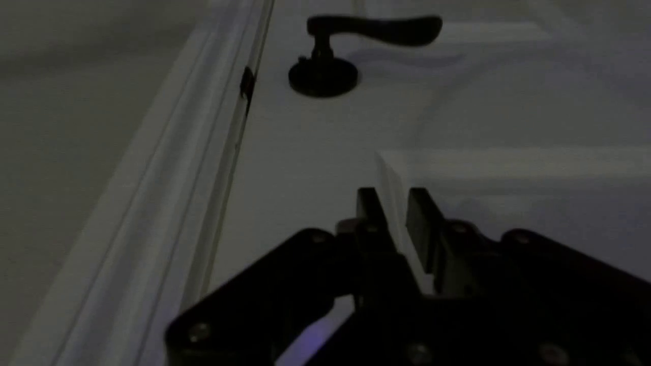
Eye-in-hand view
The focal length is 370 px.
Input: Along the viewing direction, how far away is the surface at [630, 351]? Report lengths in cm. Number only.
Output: 9.0
